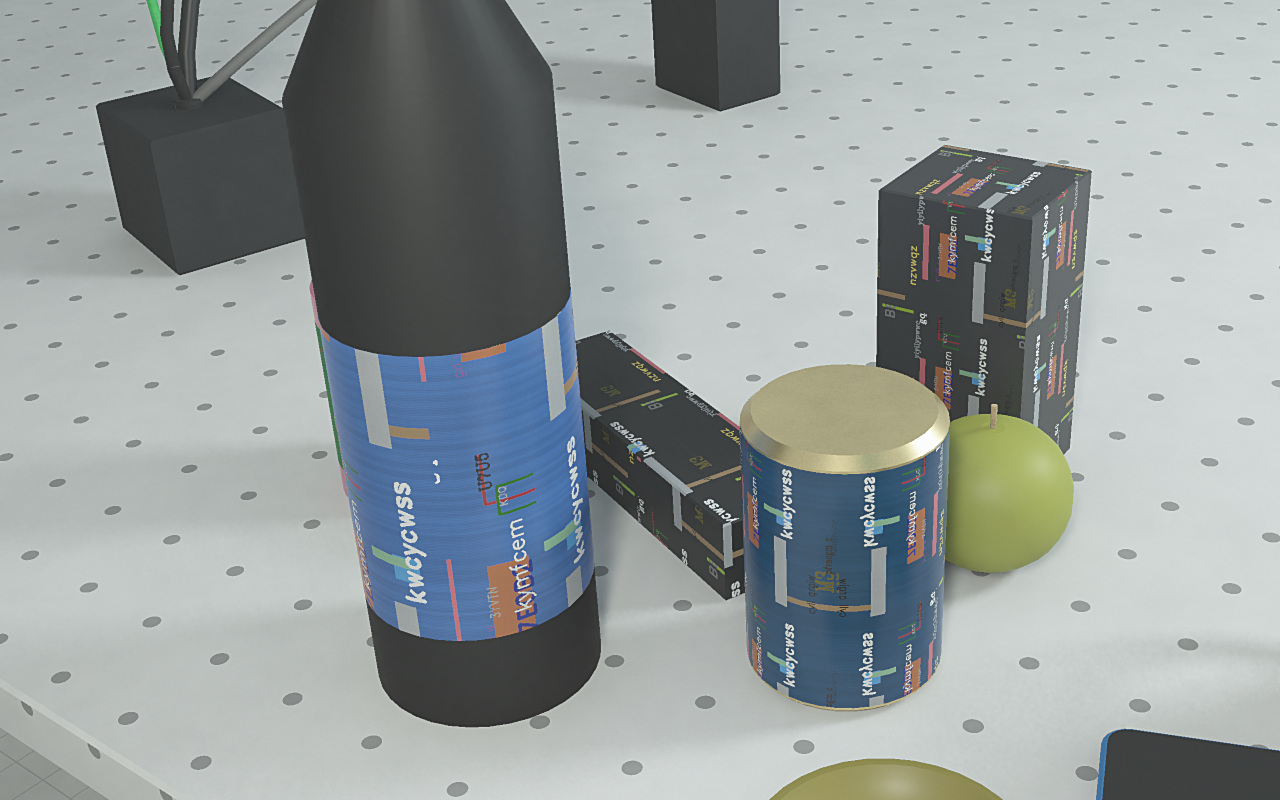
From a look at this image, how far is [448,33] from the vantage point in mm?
502

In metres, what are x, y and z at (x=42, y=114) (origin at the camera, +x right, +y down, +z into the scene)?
(-0.466, -0.223, 1.286)

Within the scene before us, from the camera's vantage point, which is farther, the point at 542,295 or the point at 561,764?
the point at 561,764

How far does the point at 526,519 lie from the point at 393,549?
0.049m

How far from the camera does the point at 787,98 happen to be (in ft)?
3.991

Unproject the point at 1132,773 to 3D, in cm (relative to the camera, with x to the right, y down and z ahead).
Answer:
(16.7, 12.6, 55.8)

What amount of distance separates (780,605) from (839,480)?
6.2 centimetres

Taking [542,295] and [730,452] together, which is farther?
[730,452]

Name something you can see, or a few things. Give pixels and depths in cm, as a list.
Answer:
- can (844,534): 56.5 cm

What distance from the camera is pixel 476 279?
52.7 centimetres

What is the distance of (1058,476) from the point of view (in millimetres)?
651

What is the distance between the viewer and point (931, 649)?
60.7 centimetres

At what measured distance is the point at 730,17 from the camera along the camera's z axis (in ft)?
3.839

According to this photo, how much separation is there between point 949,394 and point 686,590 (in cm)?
14.4

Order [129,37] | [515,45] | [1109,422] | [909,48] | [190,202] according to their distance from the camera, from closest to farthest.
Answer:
1. [515,45]
2. [1109,422]
3. [190,202]
4. [909,48]
5. [129,37]

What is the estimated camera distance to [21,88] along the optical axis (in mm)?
1349

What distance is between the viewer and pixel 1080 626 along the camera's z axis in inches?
25.33

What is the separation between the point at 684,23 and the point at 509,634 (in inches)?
27.82
